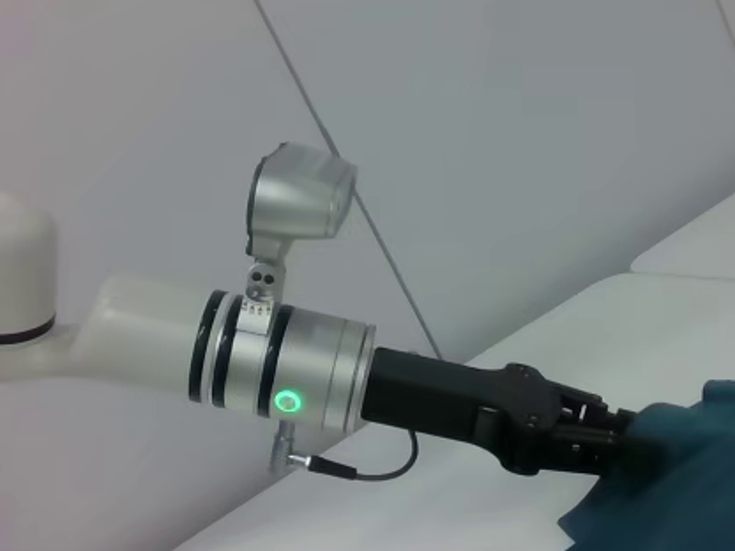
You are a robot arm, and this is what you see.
### How far is the spot at pixel (462, 212) to the spot at pixel (138, 230) in cm?
27.5 cm

### is the spot at pixel (462, 212) closer than 60 cm to the camera
no

### which is nearer, the spot at pixel (707, 16) or the spot at pixel (138, 230)
the spot at pixel (138, 230)

### What's the depth to the spot at pixel (41, 500) in cm?
85.3 cm

